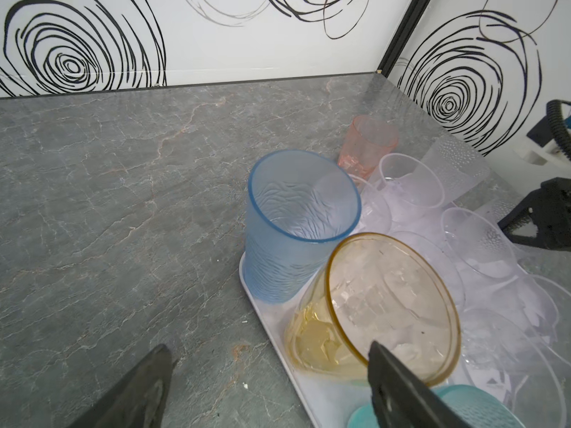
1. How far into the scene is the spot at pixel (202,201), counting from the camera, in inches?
12.5
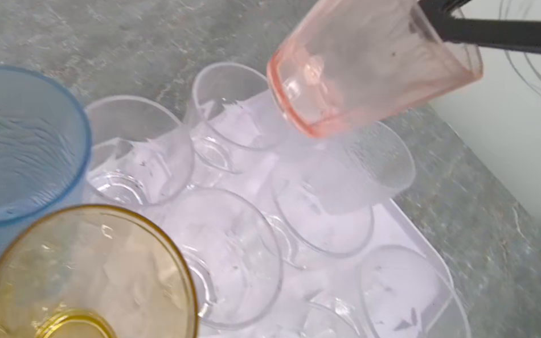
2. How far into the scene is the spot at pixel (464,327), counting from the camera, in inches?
11.5
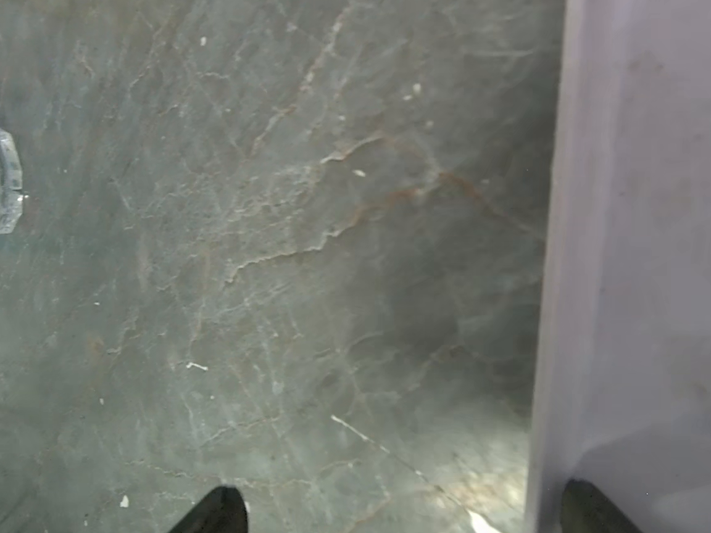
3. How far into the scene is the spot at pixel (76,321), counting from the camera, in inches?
10.3
